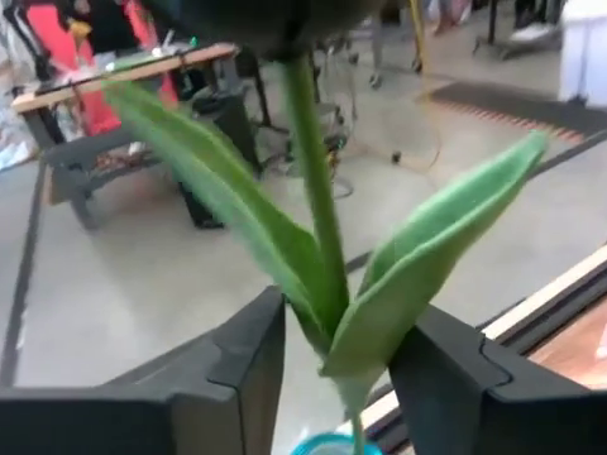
The gap from the gripper tips to the green stem at pixel column 297, row 71 is around 2.4 inches.
